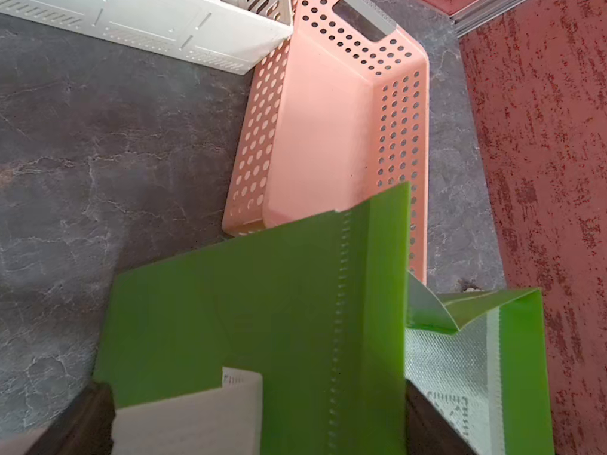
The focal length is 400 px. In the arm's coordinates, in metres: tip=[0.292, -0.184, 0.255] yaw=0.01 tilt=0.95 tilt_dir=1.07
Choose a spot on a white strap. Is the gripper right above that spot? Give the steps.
White strap: at (187, 432)
Where the gripper would land: (203, 386)
Offset right in the picture ≈ -0.006 m
Offset up in the picture ≈ -0.010 m
Picture right, in the arm's axes = (cos(yaw), sin(yaw)) = (cos(0.01), sin(0.01)) = (1.000, 0.010)
Picture up, in the arm's axes = (-sin(yaw), cos(yaw)) = (-0.010, 1.000)
Move = offset right × picture right + offset up × picture up = -0.006 × (1.000, 0.010) + (-0.010) × (-0.010, 1.000) = (-0.006, -0.010) m
Target = tip + move = (0.292, -0.184) + (-0.006, -0.010) = (0.286, -0.194) m
Length of the move = √((-0.006)² + (-0.010)²) = 0.012 m
Lined up (within 0.02 m)? 0.012 < 0.02, so yes
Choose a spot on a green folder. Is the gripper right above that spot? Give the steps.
Green folder: at (299, 313)
Where the gripper would land: (203, 386)
Offset right in the picture ≈ 0.032 m
Offset up in the picture ≈ 0.018 m
Picture right, in the arm's axes = (cos(yaw), sin(yaw)) = (cos(0.01), sin(0.01)) = (1.000, 0.010)
Picture up, in the arm's axes = (-sin(yaw), cos(yaw)) = (-0.010, 1.000)
Move = offset right × picture right + offset up × picture up = 0.032 × (1.000, 0.010) + 0.018 × (-0.010, 1.000) = (0.032, 0.018) m
Target = tip + move = (0.292, -0.184) + (0.032, 0.018) = (0.324, -0.166) m
Length of the move = √(0.032² + 0.018²) = 0.037 m
Lined up (within 0.02 m)? 0.037 ≥ 0.02, so no
